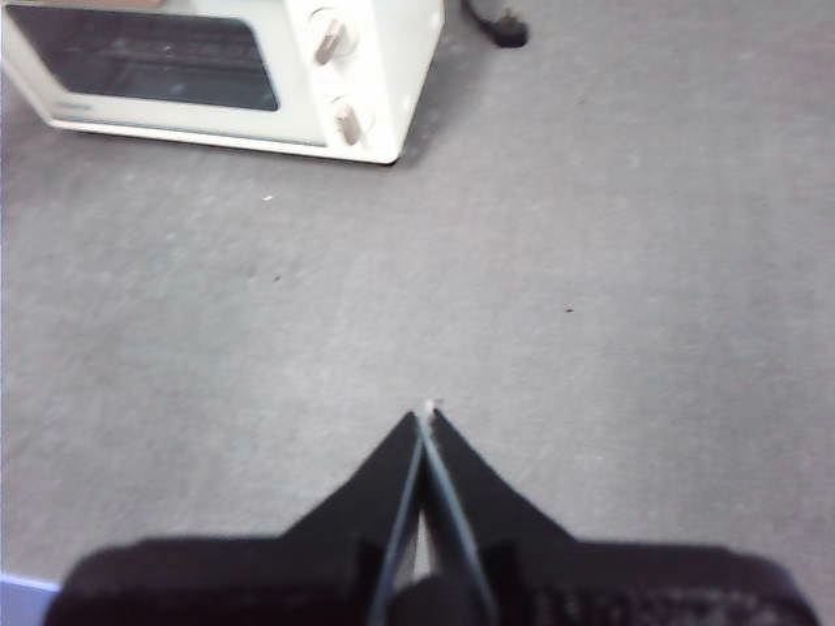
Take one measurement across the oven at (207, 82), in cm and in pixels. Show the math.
Physical span: about 37.9 cm
Edge pixels: (12, 82), (424, 82)
Span in the image = 424 - 12 = 412 px
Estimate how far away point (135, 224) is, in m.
0.546
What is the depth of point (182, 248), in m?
0.528
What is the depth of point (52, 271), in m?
0.523
